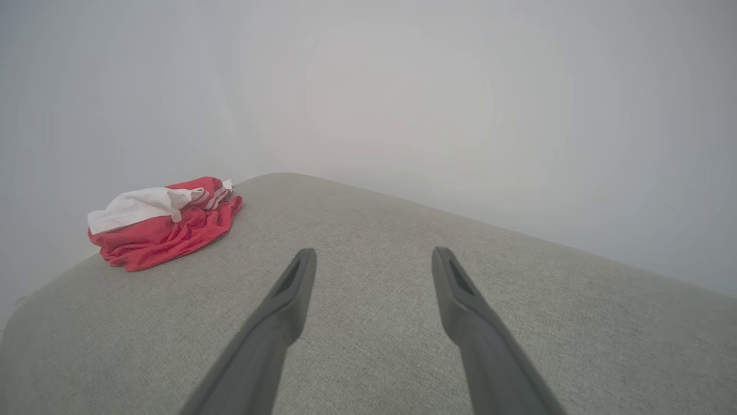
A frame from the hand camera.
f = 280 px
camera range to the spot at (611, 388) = 20 centimeters
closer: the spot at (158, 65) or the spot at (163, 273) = the spot at (163, 273)
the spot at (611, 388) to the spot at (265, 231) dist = 40 centimeters
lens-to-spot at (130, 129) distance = 75 centimeters
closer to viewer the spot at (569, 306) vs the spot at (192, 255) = the spot at (569, 306)
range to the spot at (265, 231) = 41 centimeters
